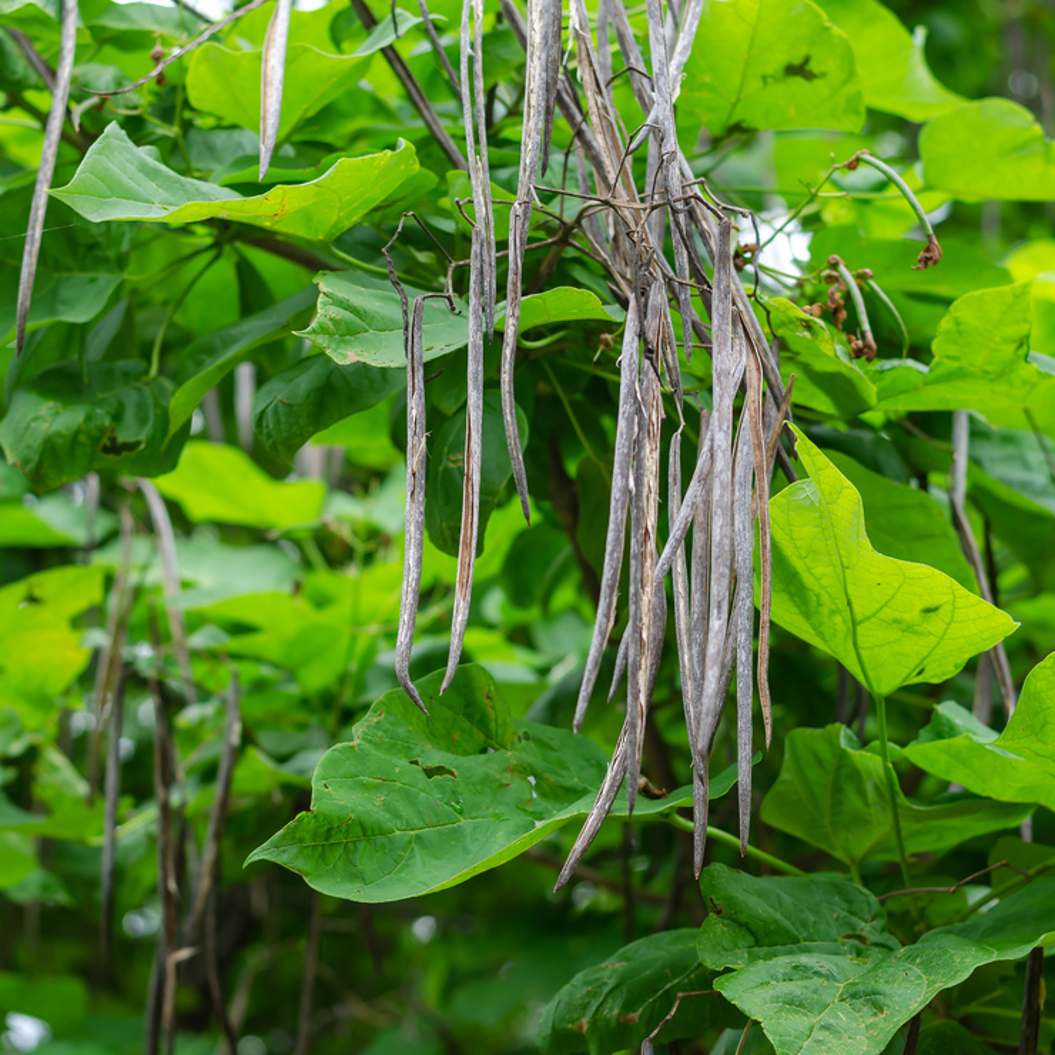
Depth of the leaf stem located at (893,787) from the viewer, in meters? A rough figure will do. I'd estimate 0.71 m.
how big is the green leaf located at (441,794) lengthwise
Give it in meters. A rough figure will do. It comes to about 0.22 m.
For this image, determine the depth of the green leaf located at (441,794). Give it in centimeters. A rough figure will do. About 69 cm.
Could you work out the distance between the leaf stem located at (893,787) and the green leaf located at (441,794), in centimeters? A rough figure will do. About 21 cm.
